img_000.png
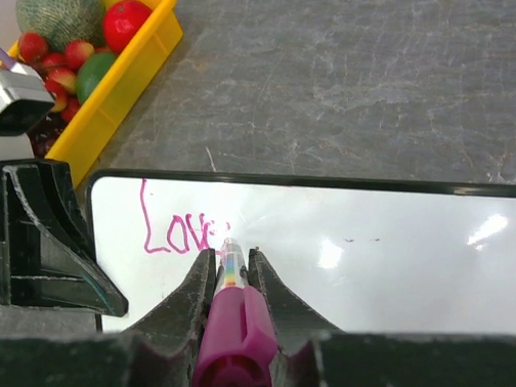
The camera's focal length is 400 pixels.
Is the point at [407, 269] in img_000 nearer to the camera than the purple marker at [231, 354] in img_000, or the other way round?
The purple marker at [231, 354] in img_000
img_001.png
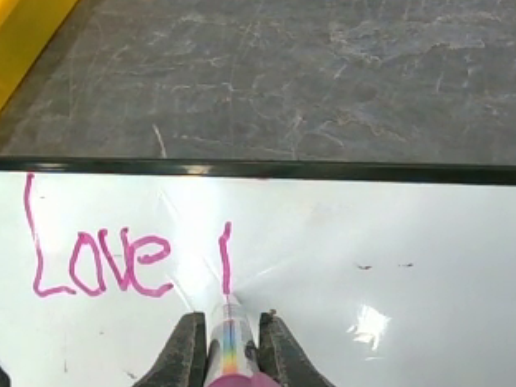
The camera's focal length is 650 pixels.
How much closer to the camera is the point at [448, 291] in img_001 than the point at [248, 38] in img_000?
326 millimeters
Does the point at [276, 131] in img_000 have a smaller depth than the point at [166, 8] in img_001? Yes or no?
Yes
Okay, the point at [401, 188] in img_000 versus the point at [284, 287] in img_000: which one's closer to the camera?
The point at [284, 287] in img_000
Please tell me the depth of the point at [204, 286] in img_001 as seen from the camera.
About 224 millimeters
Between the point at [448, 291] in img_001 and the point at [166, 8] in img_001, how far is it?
About 373 millimeters
